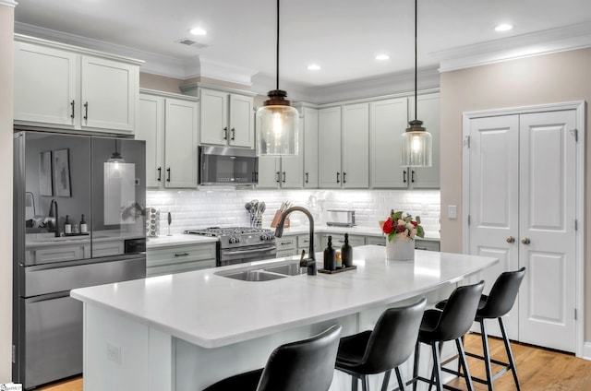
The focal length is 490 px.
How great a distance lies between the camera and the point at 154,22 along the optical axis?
156 inches

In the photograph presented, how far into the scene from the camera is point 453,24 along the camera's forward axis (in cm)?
398

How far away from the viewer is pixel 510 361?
10.9ft

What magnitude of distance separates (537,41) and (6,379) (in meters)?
4.95

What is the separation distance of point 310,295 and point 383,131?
3.68 metres

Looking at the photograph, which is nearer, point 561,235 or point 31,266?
point 31,266

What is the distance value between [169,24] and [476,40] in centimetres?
268

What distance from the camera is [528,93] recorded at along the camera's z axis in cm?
438

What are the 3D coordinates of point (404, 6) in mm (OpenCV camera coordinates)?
(799, -1391, 3619)

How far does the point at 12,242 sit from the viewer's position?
3.48 metres

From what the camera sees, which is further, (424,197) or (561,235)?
(424,197)

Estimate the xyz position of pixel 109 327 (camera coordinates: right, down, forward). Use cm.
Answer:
(-85, 61, 225)

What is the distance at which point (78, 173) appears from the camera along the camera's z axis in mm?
3697

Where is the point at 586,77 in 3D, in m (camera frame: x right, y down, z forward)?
(2.43, -0.99, 4.09)

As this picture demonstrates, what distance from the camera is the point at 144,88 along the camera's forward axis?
4684 mm

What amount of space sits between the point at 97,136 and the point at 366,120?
3082 mm

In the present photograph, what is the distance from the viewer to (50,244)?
3551mm

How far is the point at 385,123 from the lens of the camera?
18.6 feet

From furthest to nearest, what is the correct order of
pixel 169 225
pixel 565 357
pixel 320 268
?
pixel 169 225, pixel 565 357, pixel 320 268

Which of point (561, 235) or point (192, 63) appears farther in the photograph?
point (192, 63)

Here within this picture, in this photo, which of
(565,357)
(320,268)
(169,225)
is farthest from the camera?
(169,225)

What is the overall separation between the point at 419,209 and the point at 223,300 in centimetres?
404

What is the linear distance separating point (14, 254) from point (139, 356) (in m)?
2.05
